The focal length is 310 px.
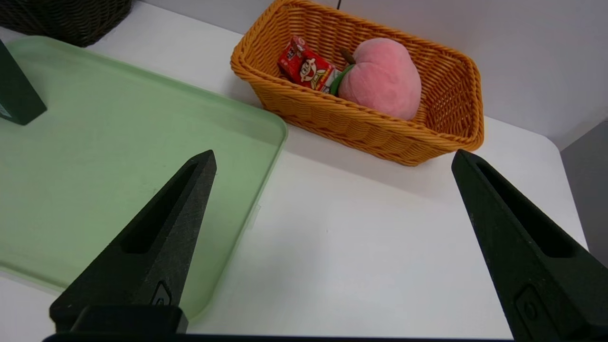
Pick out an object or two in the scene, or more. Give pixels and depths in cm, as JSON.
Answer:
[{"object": "tray", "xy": [104, 143], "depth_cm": 34.3}, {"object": "dark pump bottle", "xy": [16, 95], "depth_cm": 31.9}, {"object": "red snack packet", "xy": [307, 66], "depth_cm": 40.2}]

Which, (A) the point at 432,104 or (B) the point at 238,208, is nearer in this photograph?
(B) the point at 238,208

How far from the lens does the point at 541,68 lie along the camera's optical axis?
1.402 ft

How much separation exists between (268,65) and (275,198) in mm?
188

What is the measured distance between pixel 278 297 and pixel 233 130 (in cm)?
20.6

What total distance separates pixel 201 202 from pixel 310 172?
0.273 meters

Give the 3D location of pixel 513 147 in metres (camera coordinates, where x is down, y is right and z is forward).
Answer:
(-0.040, 0.315, 0.466)

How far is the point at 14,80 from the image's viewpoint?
311 millimetres

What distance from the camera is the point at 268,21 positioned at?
15.53 inches

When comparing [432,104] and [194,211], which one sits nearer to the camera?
[194,211]

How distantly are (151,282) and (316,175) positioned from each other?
30.7 centimetres

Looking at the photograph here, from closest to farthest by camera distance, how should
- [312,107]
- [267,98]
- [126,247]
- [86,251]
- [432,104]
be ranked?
[126,247]
[86,251]
[312,107]
[267,98]
[432,104]

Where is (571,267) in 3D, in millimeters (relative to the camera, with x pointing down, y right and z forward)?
(21, 59, 68)

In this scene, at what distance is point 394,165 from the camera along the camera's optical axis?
1.314 feet

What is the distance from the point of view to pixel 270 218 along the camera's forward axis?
0.327m

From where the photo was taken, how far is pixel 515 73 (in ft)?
1.451

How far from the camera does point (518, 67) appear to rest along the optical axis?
434 mm

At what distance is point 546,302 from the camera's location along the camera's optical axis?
0.068 metres
